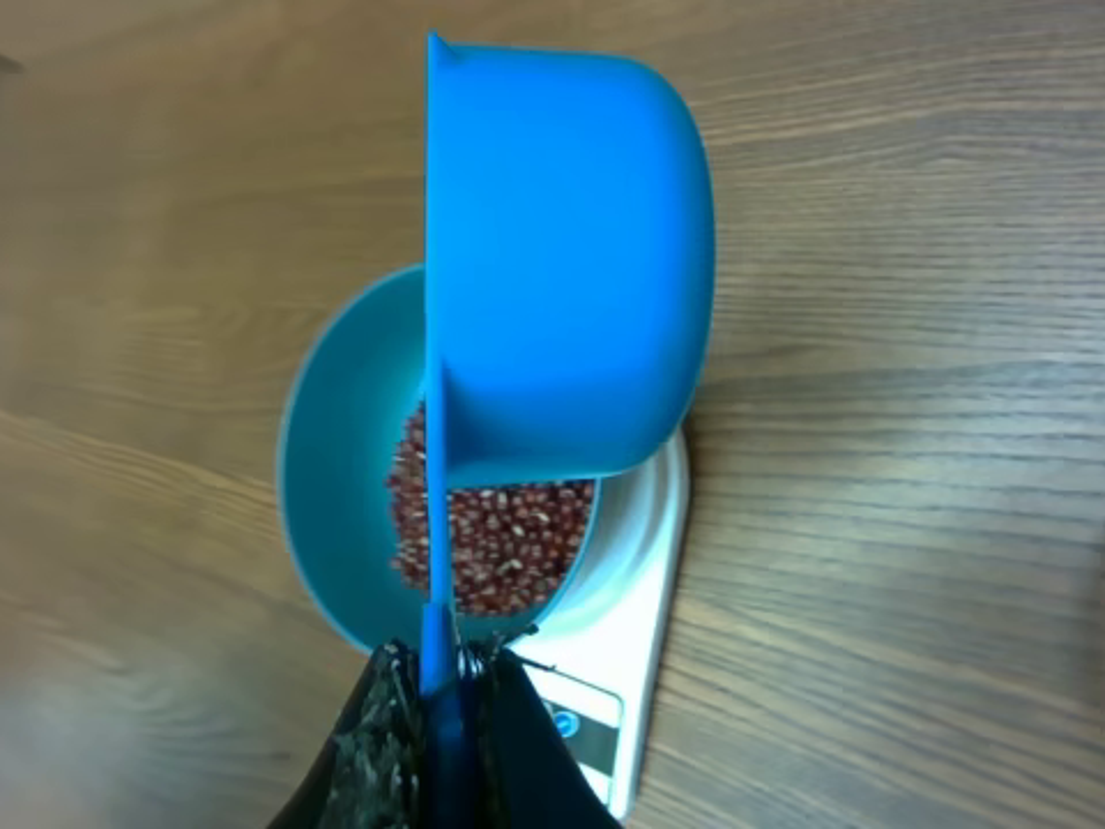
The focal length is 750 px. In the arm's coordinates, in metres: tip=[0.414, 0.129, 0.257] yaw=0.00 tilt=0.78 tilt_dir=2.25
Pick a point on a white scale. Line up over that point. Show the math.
White scale: at (599, 641)
Where the gripper would land: (802, 575)
Error right in the picture ≈ -0.085 m
Error up in the picture ≈ -0.031 m
Picture right, in the arm's axes = (cos(yaw), sin(yaw)) = (cos(0.00), sin(0.00)) = (1.000, 0.000)
Picture up, in the arm's axes = (-sin(yaw), cos(yaw)) = (0.000, 1.000)
Move = error right · picture right + error up · picture up = -0.085 · (1.000, 0.000) + (-0.031) · (0.000, 1.000) = (-0.085, -0.031) m
Target = tip + move = (0.414, 0.129) + (-0.085, -0.031) = (0.329, 0.098) m
Distance to move = √((-0.085)² + (-0.031)²) = 0.090 m
Lined up to begin with (within 0.02 m)? 0.090 ≥ 0.02, so no
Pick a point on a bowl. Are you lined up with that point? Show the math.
Bowl: at (360, 383)
Where the gripper would land: (802, 575)
Error right in the picture ≈ -0.189 m
Error up in the picture ≈ 0.091 m
Picture right, in the arm's axes = (cos(yaw), sin(yaw)) = (cos(0.00), sin(0.00)) = (1.000, 0.000)
Picture up, in the arm's axes = (-sin(yaw), cos(yaw)) = (0.000, 1.000)
Move = error right · picture right + error up · picture up = -0.189 · (1.000, 0.000) + 0.091 · (0.000, 1.000) = (-0.189, 0.091) m
Target = tip + move = (0.414, 0.129) + (-0.189, 0.091) = (0.225, 0.220) m
Distance to move = √((-0.189)² + 0.091²) = 0.210 m
Lined up (within 0.02 m)? 0.210 ≥ 0.02, so no
